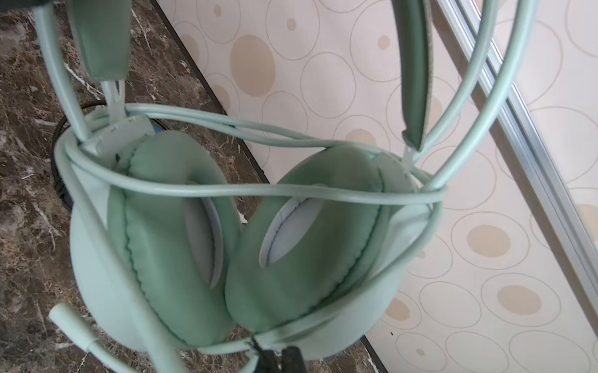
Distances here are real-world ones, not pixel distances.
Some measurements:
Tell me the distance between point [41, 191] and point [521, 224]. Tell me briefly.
roughly 0.662 m

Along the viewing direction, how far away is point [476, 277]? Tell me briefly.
Around 0.540 m.

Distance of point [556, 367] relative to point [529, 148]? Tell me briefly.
0.388 m or so.

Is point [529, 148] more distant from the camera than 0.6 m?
No

